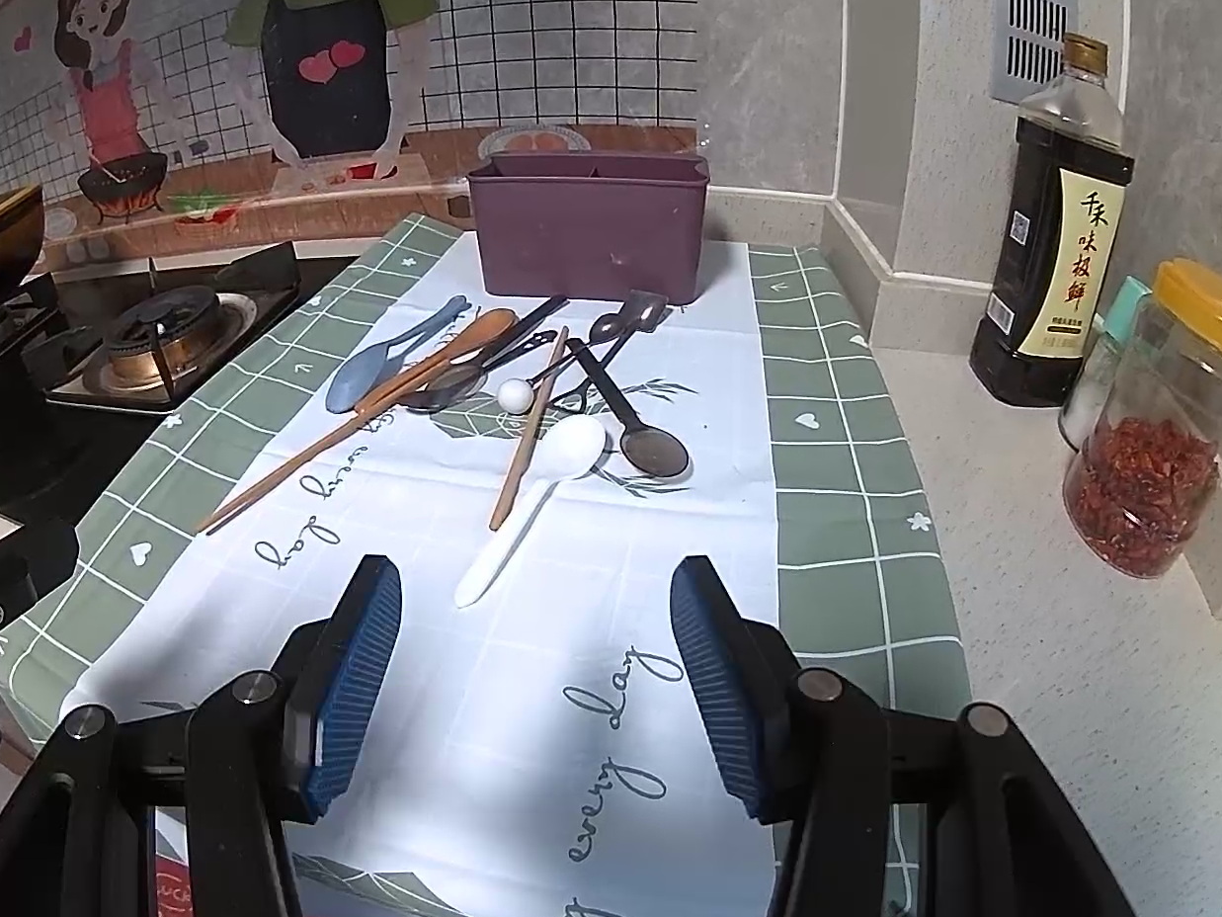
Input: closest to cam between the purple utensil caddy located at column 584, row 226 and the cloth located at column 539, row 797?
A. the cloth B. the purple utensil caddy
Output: A
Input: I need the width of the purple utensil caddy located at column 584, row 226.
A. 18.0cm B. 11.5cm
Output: A
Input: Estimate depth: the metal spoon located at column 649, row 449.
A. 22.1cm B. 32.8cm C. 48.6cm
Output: B
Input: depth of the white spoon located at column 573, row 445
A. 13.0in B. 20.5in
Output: A
